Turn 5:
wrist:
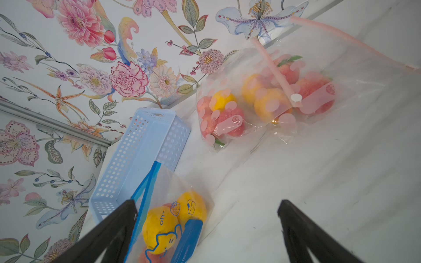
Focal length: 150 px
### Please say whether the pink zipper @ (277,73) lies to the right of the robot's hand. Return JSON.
{"value": true}

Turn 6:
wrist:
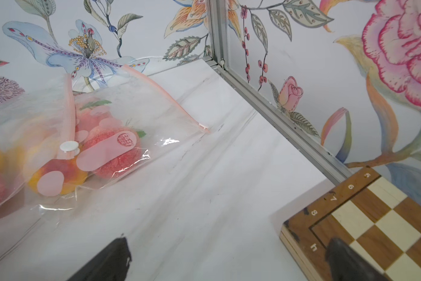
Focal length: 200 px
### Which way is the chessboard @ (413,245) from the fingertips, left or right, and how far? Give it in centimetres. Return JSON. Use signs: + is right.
{"right_cm": 15.5}

